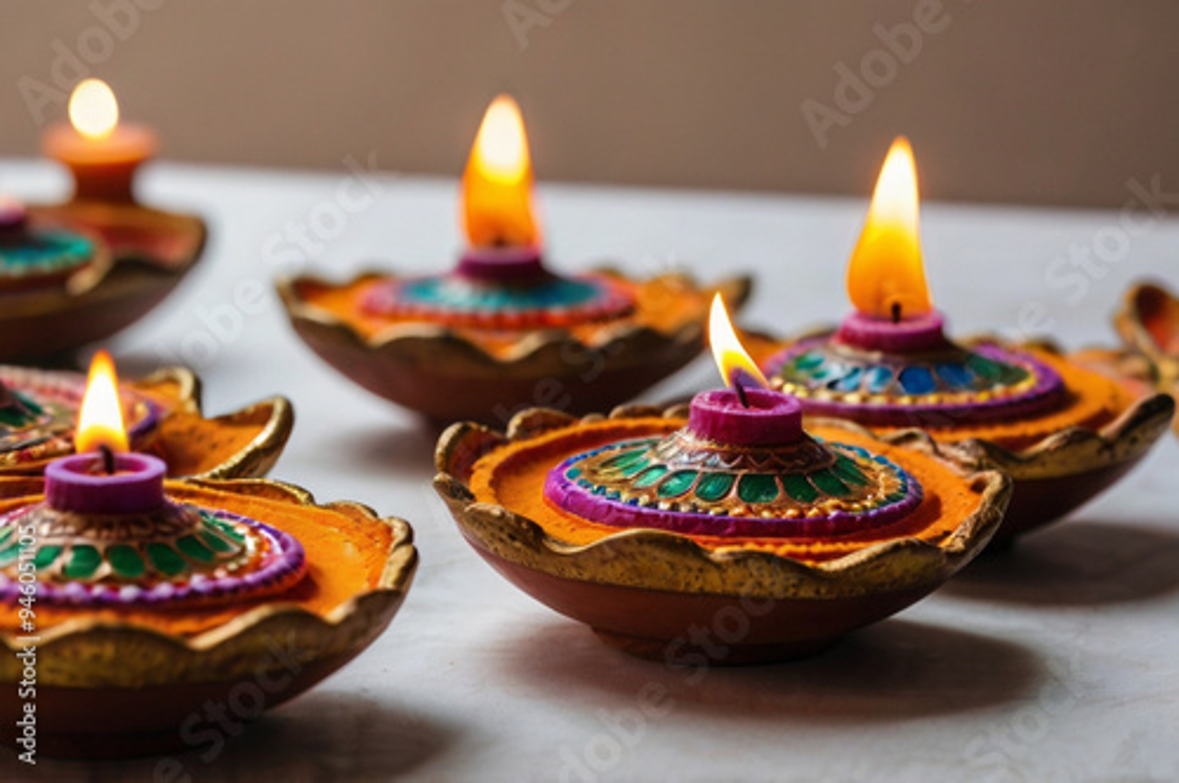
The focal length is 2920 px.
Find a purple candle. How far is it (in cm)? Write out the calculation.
Pixel: (104, 487)
Endpoints: (45, 484), (161, 482)
Apparent span = √((161 − 45)² + (484 − 482)²) = 116 px
Actual span ≈ 1.7 cm
Depth = focal length × actual span ÷ apparent span = 2920 × 1.7 ÷ 116 = 42.8 cm
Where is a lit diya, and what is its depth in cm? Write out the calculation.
Pixel: (718, 520)
Endpoints: (449, 505), (991, 534)
Apparent span = √((991 − 449)² + (534 − 505)²) = 543 px
Actual span ≈ 8.7 cm
Depth = focal length × actual span ÷ apparent span = 2920 × 8.7 ÷ 543 = 46.8 cm
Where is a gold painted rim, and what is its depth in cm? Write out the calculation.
Pixel: (694, 557)
Endpoints: (444, 501), (977, 553)
Apparent span = √((977 − 444)² + (553 − 501)²) = 536 px
Actual span ≈ 8.2 cm
Depth = focal length × actual span ÷ apparent span = 2920 × 8.2 ÷ 536 = 44.7 cm
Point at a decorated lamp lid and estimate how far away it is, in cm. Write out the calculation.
Pixel: (734, 468)
Endpoints: (555, 468), (913, 477)
Apparent span = √((913 − 555)² + (477 − 468)²) = 358 px
Actual span ≈ 5.8 cm
Depth = focal length × actual span ÷ apparent span = 2920 × 5.8 ÷ 358 = 47.3 cm
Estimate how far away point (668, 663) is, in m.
0.472
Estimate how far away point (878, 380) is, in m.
0.543
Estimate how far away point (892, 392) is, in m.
0.540
